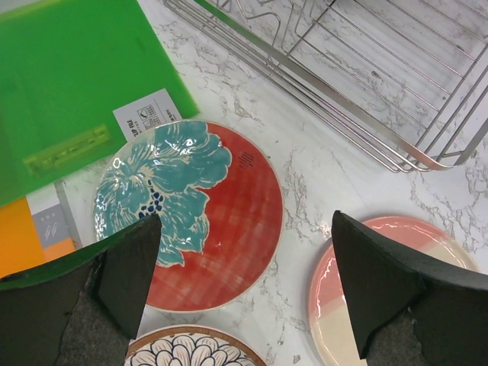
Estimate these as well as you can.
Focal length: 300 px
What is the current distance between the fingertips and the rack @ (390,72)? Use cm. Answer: 35.9 cm
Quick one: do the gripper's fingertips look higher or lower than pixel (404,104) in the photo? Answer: lower
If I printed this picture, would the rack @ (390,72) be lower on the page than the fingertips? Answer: no
